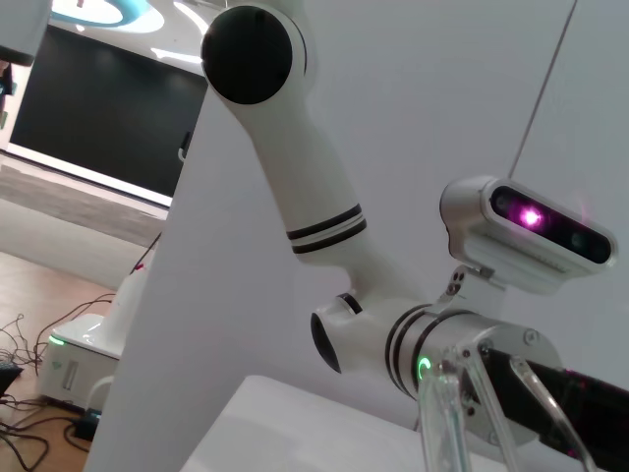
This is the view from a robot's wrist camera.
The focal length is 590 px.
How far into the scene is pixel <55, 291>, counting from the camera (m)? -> Looks like 2.395 m.
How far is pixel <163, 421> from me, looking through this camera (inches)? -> Depth: 27.6 in.
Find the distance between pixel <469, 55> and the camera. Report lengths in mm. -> It's about 653 mm away.
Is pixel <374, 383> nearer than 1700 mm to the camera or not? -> yes
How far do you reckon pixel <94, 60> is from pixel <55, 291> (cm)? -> Approximately 164.9 cm.
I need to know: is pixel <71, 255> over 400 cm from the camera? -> no
